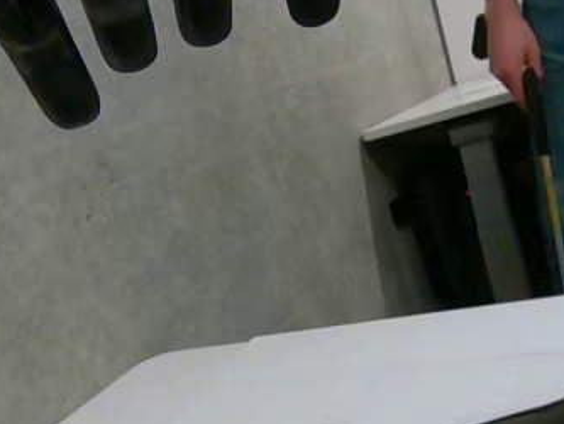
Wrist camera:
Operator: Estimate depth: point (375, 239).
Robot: Approx. 171.4 cm.
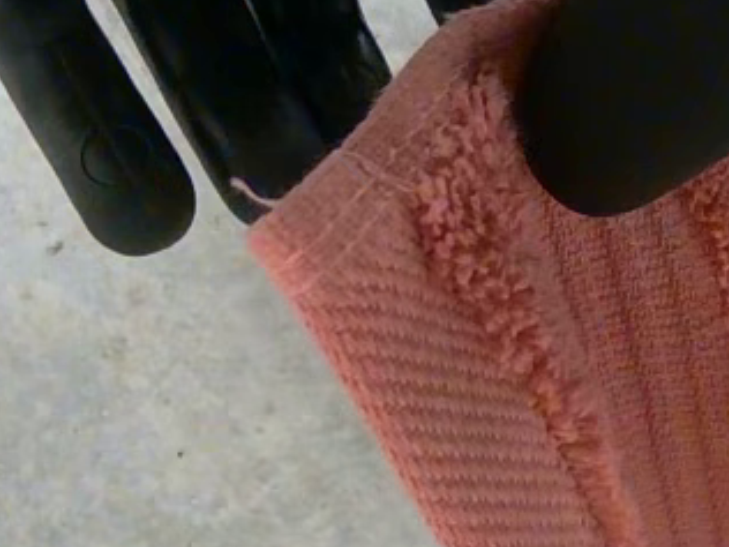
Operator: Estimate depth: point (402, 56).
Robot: Approx. 74.3 cm.
